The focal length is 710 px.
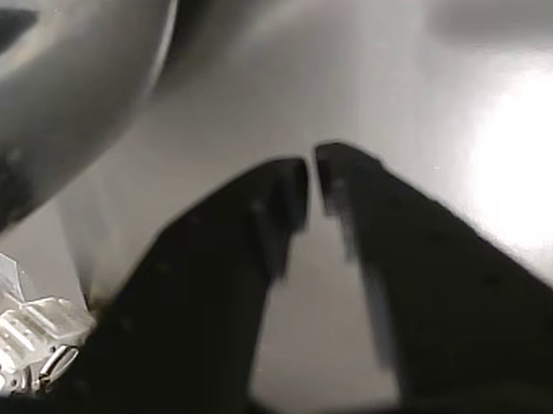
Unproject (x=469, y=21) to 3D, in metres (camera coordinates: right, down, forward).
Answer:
(0.036, -0.036, 0.127)

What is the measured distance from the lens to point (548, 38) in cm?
11.8

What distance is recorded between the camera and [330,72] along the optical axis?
0.518 ft

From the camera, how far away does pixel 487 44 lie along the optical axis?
128mm

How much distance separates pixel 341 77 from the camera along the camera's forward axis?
0.156 metres

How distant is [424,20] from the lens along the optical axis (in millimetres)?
134

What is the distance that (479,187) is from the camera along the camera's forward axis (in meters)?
0.150

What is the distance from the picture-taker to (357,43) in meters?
0.148

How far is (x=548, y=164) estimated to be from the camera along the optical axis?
13.4 cm

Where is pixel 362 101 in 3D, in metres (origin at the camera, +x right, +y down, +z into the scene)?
(0.019, -0.024, 0.157)

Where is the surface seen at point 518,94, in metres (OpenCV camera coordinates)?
(0.047, -0.022, 0.130)

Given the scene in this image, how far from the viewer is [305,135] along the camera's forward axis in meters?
0.176
